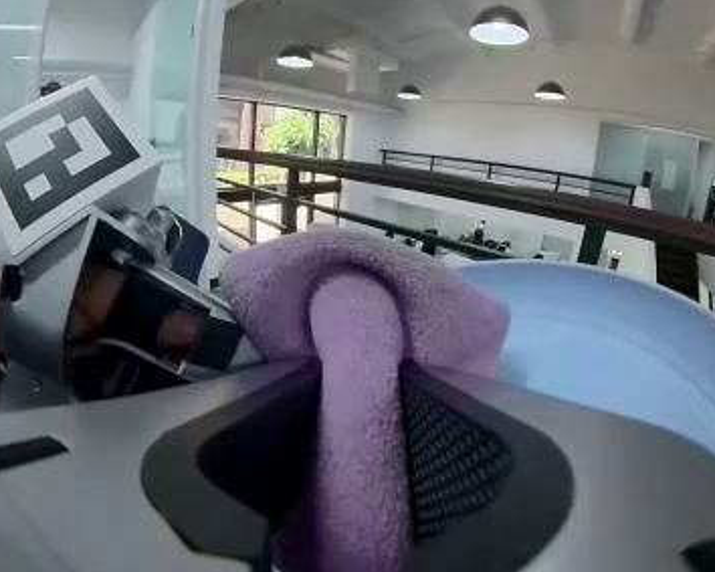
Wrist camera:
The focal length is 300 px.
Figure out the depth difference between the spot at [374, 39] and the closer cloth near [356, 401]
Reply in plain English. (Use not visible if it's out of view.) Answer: With the cloth near [356, 401] set to zero depth, the spot at [374, 39] sits at 4.78 m.
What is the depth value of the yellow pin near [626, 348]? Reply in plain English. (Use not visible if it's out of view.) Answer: not visible
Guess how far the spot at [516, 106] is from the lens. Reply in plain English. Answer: The camera sees the spot at [516, 106] at a depth of 5.22 m.
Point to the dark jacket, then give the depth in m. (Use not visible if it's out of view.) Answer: not visible
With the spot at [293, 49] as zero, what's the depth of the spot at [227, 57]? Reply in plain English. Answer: The depth of the spot at [227, 57] minus the depth of the spot at [293, 49] comes out to 0.53 m.
